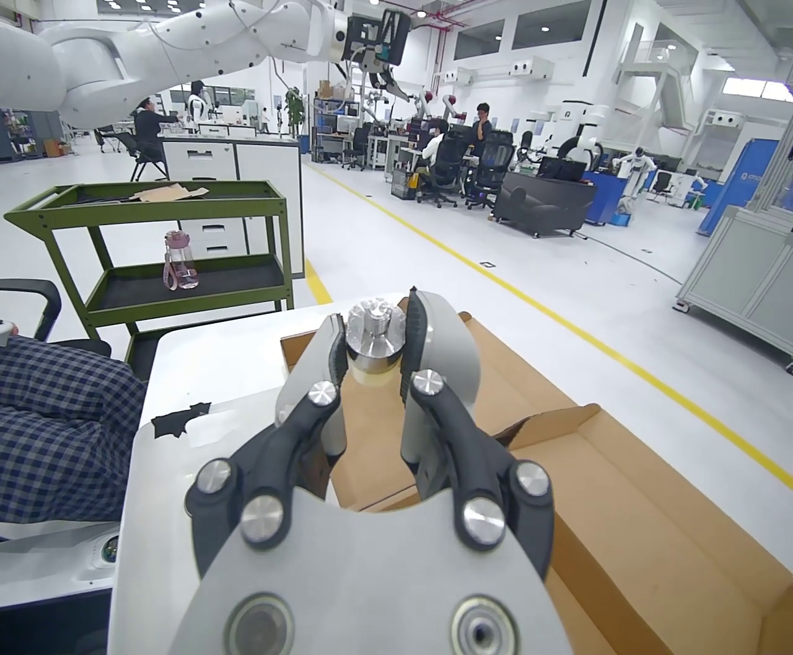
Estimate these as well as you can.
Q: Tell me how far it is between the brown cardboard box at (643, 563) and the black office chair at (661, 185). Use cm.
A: The distance of the brown cardboard box at (643, 563) from the black office chair at (661, 185) is about 834 centimeters.
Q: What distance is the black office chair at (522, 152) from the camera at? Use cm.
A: The distance between the lens and the black office chair at (522, 152) is 393 centimeters.
